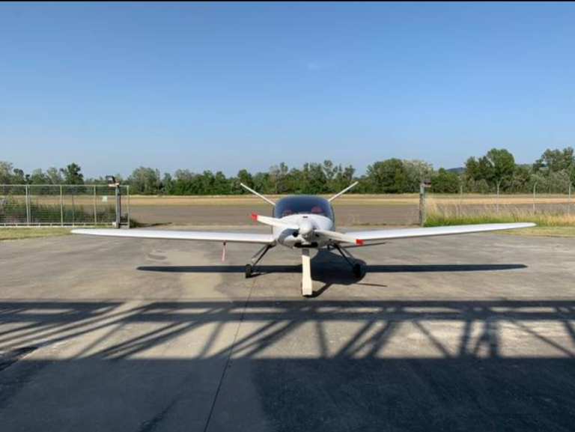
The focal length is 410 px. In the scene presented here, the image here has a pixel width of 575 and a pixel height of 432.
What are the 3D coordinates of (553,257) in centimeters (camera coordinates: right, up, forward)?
(757, -117, 1156)

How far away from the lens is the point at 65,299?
6.88 meters

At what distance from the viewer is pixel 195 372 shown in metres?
4.02

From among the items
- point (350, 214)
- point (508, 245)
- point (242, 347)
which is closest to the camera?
point (242, 347)

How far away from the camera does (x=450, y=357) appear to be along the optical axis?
14.4ft

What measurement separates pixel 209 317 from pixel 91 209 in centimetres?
1961

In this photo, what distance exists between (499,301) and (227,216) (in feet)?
84.3

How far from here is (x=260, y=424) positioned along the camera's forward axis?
3096mm

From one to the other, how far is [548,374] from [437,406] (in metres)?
1.40

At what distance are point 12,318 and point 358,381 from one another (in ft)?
16.4

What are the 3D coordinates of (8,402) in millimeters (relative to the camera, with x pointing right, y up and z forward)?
(-2352, -1572, 3428)

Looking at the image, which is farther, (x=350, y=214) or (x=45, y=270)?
(x=350, y=214)

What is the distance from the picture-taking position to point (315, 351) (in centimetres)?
456

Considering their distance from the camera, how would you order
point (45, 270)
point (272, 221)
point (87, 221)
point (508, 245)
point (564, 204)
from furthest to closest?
1. point (564, 204)
2. point (87, 221)
3. point (508, 245)
4. point (45, 270)
5. point (272, 221)

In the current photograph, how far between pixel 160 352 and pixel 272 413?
1827 millimetres

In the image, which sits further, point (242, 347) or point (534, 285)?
point (534, 285)

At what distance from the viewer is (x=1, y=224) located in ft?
69.5

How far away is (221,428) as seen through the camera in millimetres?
3035

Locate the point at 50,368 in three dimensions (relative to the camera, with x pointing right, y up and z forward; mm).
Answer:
(-2386, -1538, 4094)

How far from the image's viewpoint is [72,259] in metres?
11.4

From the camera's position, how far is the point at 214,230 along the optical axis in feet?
66.4

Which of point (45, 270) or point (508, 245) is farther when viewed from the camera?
point (508, 245)

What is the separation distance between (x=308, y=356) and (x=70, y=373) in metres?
2.40
